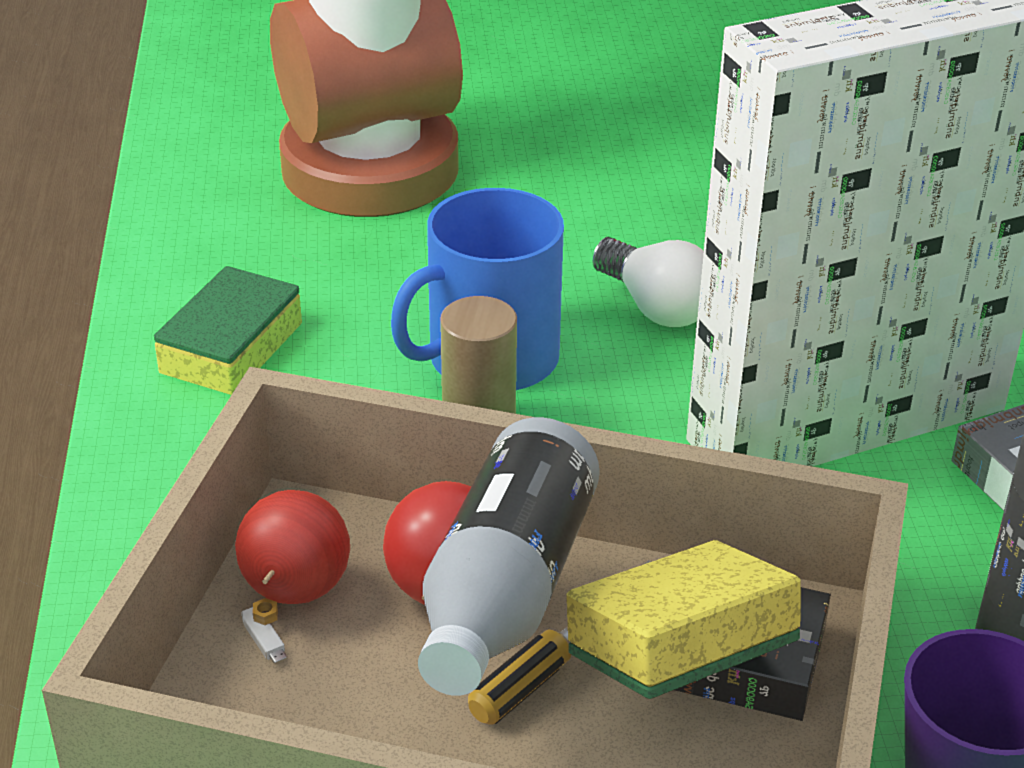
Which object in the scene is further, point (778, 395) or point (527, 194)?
point (527, 194)

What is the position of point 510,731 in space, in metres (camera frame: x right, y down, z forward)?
(-0.001, 0.178, 0.890)

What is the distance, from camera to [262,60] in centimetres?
147.2

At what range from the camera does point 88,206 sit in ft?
9.246

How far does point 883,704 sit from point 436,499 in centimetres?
25.9

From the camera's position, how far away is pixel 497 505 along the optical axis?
849 mm

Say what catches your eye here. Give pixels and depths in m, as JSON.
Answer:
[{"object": "nut", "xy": [262, 607], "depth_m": 0.944}, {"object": "sponge", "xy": [683, 617], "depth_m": 0.829}]

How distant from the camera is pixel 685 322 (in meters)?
1.154

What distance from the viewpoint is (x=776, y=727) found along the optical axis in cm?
89.4

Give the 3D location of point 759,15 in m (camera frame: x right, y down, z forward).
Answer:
(0.221, -0.329, 1.549)

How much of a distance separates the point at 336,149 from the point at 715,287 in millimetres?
397

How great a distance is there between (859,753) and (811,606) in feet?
0.474

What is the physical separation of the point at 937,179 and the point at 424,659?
40.4cm

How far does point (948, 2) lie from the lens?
3.062 feet

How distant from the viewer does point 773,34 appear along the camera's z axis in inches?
35.48

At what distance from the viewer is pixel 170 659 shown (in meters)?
0.927

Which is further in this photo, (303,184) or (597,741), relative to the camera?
(303,184)

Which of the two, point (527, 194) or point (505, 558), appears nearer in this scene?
point (505, 558)
